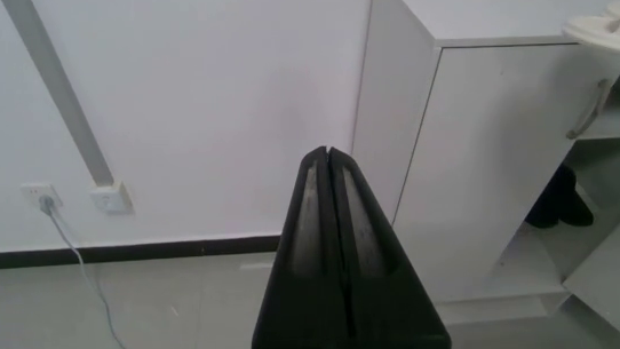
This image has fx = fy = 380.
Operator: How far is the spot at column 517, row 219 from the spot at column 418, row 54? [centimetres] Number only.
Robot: 42.1
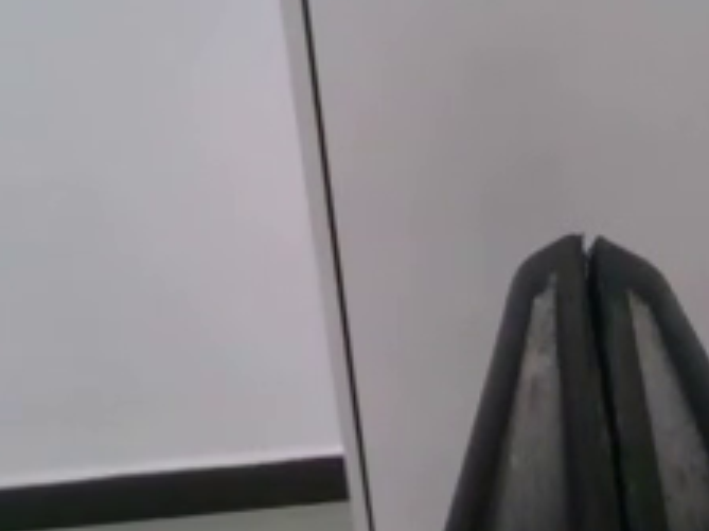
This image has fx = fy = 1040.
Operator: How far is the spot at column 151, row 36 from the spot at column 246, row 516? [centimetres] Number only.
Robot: 61.7
